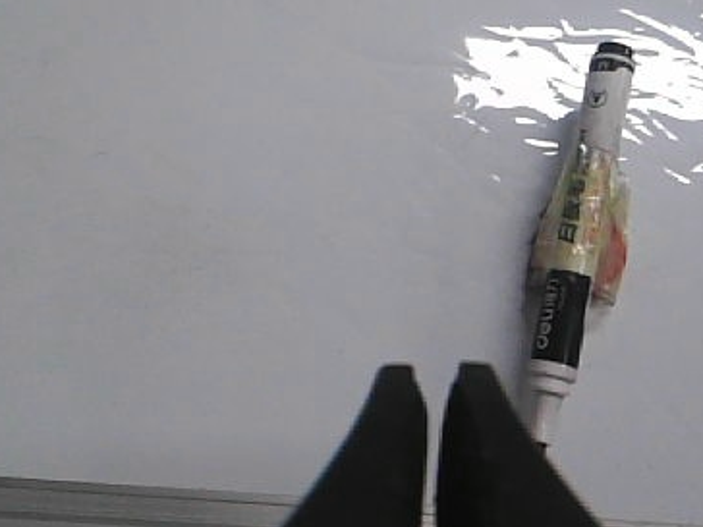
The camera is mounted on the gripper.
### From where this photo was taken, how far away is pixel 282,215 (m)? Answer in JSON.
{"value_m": 0.319}

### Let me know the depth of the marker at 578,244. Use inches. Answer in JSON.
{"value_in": 11.4}

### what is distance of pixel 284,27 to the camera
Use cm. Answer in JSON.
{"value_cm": 33.9}

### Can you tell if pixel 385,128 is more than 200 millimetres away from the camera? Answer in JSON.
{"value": true}

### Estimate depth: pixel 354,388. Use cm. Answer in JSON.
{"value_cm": 30.4}

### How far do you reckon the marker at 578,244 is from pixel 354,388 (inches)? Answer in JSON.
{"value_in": 3.3}

